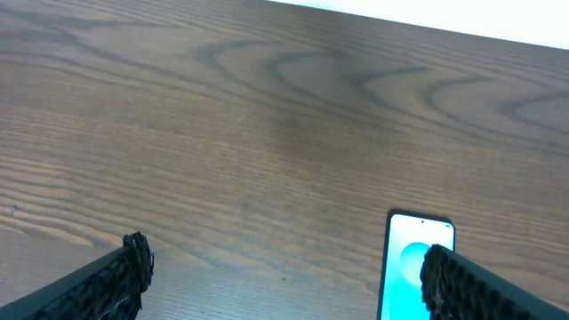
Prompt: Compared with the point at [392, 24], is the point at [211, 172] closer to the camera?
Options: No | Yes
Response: Yes

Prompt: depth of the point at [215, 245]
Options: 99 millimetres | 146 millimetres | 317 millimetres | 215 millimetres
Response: 317 millimetres

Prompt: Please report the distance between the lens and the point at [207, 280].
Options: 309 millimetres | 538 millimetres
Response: 309 millimetres

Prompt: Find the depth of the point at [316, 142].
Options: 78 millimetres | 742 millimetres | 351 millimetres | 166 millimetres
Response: 351 millimetres

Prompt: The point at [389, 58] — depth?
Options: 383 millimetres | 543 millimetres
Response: 383 millimetres

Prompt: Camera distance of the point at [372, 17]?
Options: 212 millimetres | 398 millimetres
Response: 398 millimetres

